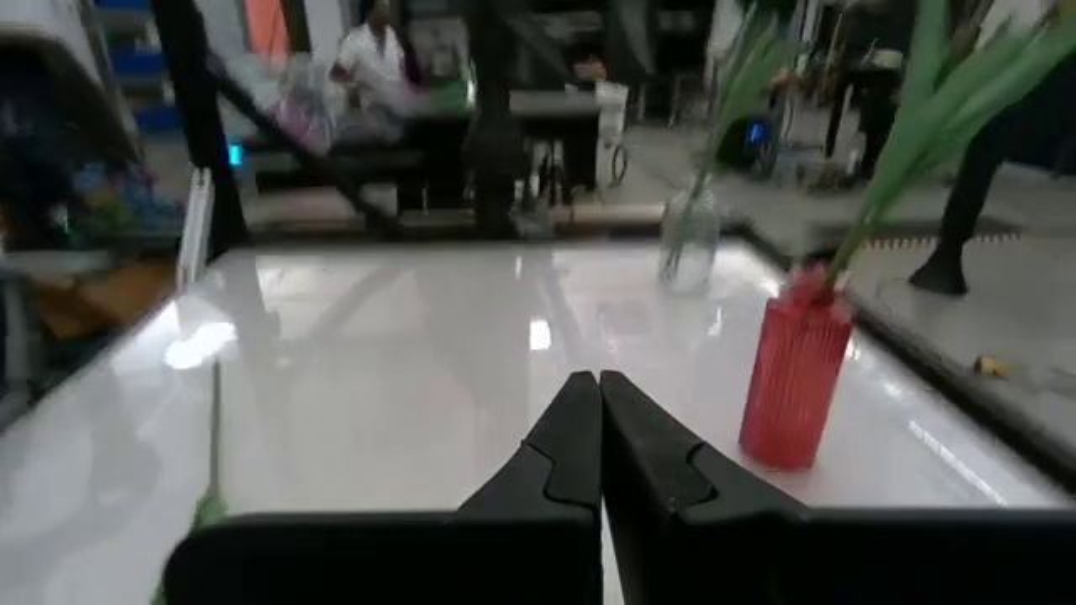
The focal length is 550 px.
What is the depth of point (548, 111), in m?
1.197
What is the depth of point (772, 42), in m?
0.518
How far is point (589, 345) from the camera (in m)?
0.525
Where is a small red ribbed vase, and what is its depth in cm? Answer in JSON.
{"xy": [804, 336], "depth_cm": 32.9}
